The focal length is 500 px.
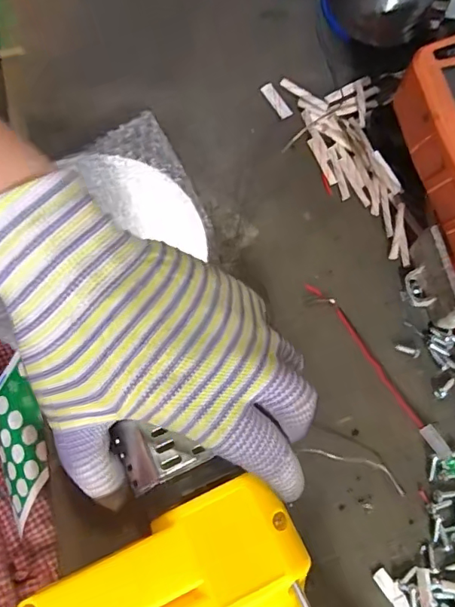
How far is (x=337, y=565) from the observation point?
0.241 meters

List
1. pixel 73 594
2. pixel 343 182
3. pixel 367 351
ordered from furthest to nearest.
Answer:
pixel 343 182 > pixel 367 351 > pixel 73 594

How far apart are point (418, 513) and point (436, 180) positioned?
0.556ft

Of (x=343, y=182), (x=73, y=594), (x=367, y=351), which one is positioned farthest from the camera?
(x=343, y=182)

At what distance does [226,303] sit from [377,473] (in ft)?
0.409

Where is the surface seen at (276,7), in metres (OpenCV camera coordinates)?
(0.031, -0.188, 0.359)

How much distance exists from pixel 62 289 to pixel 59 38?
207mm

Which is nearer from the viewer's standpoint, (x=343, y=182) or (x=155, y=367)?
(x=155, y=367)

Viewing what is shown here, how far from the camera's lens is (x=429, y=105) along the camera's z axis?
0.255 m

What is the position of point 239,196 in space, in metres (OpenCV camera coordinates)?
(0.007, -0.059, 0.308)

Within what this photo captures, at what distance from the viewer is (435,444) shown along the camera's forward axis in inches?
10.24

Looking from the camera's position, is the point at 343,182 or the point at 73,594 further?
the point at 343,182

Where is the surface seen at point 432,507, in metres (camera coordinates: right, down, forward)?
(0.106, 0.108, 0.251)

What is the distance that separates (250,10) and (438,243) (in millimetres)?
202

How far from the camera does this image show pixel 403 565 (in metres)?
0.244

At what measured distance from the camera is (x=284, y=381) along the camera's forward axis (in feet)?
0.688

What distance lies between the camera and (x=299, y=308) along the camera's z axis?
28.5cm

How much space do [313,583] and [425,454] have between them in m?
0.090

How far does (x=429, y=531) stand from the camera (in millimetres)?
252

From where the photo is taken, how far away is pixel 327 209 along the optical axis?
0.309m

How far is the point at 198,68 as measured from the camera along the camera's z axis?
0.331 m

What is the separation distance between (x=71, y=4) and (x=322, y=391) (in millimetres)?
287
